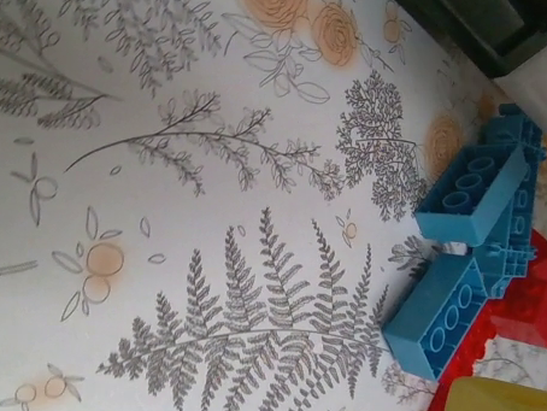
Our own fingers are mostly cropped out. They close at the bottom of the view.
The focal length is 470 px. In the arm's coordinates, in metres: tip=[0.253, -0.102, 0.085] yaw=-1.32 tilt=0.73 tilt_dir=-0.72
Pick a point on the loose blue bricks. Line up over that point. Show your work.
Loose blue bricks: at (472, 187)
Spot straight below the gripper: (80, 325)
Offset right in the image: about 0.208 m
Offset up in the image: about 0.044 m
Image right, in the arm's axes = (cos(yaw), sin(yaw)) = (cos(-1.32), sin(-1.32)) = (0.248, -0.969)
Image up, in the arm's axes = (-sin(yaw), cos(yaw)) = (0.969, 0.248)
Move = offset right * image right + offset up * image up = 0.208 * (0.248, -0.969) + 0.044 * (0.969, 0.248) = (0.094, -0.191) m
New position = tip + move = (0.253, -0.102) + (0.094, -0.191) = (0.347, -0.293) m
Length of the move = sqrt(0.094^2 + (-0.191)^2) = 0.213 m
Lined up already (within 0.02 m)? 0.213 >= 0.02, so no
